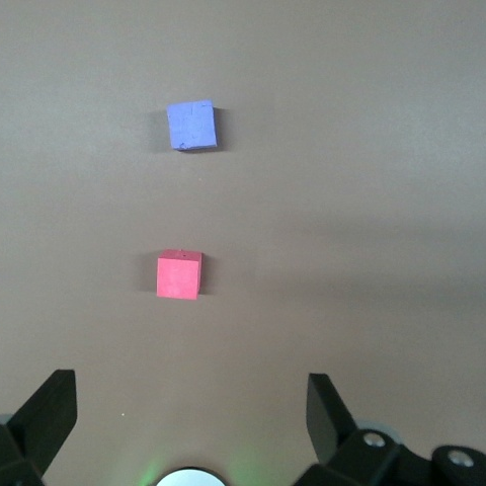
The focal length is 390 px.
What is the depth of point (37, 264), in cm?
64.2
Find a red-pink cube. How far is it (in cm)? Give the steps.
Pixel: (179, 276)
Opposite edges: (177, 298), (180, 250)
Span in pixels = √((180 − 177)² + (298 − 250)²) = 48 px
True span ≈ 7.3 cm
Distance = focal length × true span / span in pixels = 390 × 7.3 / 48 = 59.3 cm
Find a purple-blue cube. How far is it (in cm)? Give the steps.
Pixel: (193, 128)
Opposite edges: (189, 102), (194, 149)
Span in pixels = √((194 − 189)² + (149 − 102)²) = 47 px
True span ≈ 6.2 cm
Distance = focal length × true span / span in pixels = 390 × 6.2 / 47 = 51.4 cm
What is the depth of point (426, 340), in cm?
64.4
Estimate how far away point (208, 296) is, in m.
0.642
